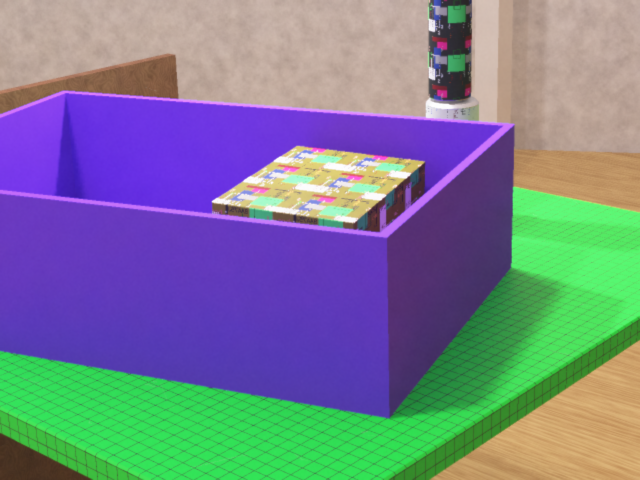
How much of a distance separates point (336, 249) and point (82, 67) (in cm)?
423.0

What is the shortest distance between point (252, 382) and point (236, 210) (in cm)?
21.2

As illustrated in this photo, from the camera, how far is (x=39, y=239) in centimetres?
121.6

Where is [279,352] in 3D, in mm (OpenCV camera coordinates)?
(-37, 102, 1145)

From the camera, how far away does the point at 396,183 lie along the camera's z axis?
136.2 cm

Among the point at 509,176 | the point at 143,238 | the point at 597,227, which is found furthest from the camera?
the point at 597,227

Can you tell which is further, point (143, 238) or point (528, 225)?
point (528, 225)

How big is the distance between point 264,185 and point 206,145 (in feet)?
0.754

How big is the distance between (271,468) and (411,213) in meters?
0.256

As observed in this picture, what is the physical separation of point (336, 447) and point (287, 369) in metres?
0.103

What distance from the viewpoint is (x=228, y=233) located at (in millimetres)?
1126

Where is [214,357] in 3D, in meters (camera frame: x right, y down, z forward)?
(-0.098, 0.109, 1.176)

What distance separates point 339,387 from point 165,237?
0.687 ft

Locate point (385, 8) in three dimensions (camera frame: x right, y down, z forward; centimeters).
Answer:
(24.8, -87.5, 477.8)

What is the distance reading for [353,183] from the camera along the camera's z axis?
4.473 feet

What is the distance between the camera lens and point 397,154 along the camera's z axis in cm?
146.6

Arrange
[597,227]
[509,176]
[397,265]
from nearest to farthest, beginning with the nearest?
[397,265] → [509,176] → [597,227]

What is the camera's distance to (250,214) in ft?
4.255

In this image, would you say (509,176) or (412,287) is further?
(509,176)

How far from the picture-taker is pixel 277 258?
3.654 feet

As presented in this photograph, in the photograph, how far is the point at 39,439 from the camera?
3.716 feet

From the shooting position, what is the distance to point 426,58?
4806mm

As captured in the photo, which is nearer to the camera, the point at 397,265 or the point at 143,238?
the point at 397,265
